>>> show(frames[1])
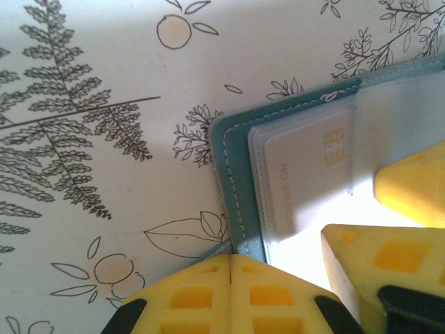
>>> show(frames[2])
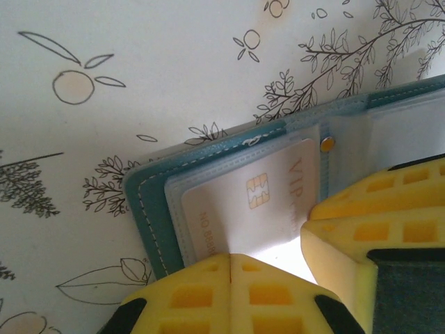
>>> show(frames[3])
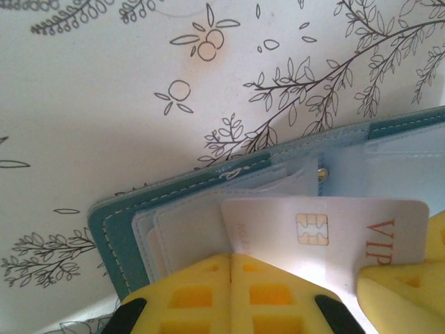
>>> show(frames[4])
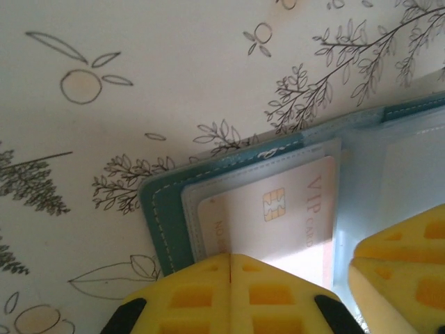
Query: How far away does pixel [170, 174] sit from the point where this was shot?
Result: about 80mm
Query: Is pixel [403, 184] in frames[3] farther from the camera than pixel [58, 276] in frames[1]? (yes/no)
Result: yes
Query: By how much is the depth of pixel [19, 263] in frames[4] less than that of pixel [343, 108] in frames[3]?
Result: 30mm
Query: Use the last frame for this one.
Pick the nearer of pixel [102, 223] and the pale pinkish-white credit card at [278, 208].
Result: pixel [102, 223]
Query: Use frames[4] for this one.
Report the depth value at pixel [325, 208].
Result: about 107mm
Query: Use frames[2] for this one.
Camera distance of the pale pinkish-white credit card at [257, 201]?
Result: about 93mm
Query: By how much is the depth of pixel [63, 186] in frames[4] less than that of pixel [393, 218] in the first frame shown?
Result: 46mm
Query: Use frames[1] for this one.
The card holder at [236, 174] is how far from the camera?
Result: about 81mm
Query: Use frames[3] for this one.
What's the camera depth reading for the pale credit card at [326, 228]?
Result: about 80mm
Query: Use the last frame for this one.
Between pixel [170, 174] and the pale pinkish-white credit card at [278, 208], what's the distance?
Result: about 41mm
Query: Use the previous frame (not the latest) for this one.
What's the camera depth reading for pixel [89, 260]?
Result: about 79mm
